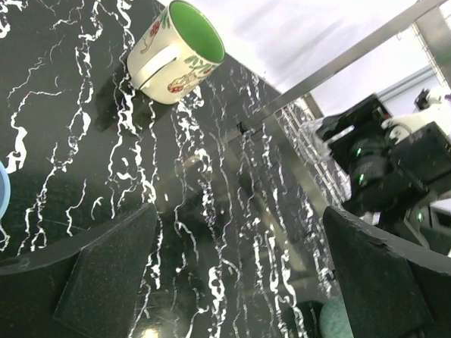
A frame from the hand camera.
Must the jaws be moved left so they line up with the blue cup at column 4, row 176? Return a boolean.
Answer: true
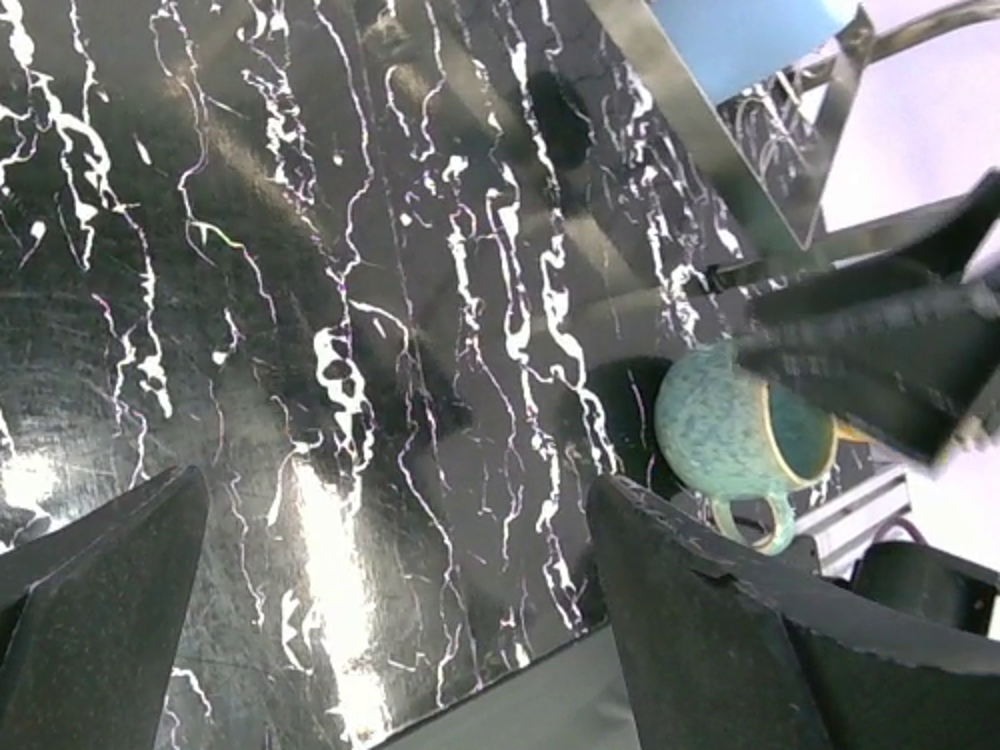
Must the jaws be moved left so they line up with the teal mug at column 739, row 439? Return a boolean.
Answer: false
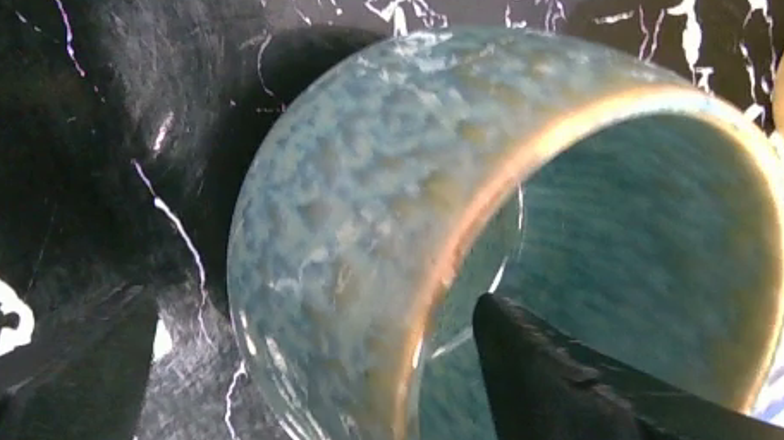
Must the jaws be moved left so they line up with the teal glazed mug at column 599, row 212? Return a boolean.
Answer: false
